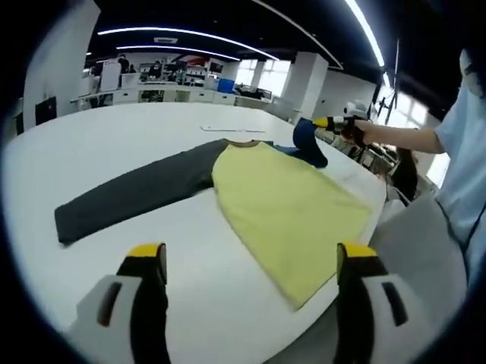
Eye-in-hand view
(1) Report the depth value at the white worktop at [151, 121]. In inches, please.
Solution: Looks like 19.7 inches.
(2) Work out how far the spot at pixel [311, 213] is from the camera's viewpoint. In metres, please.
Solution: About 0.283 metres from the camera.
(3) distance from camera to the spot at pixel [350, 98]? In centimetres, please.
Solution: The depth is 370.3 centimetres.
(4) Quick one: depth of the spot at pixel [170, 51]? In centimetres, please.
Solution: Looks like 405.2 centimetres.
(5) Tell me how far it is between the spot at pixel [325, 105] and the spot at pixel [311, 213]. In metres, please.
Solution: 5.278 metres or so.
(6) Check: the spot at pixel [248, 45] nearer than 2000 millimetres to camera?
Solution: no
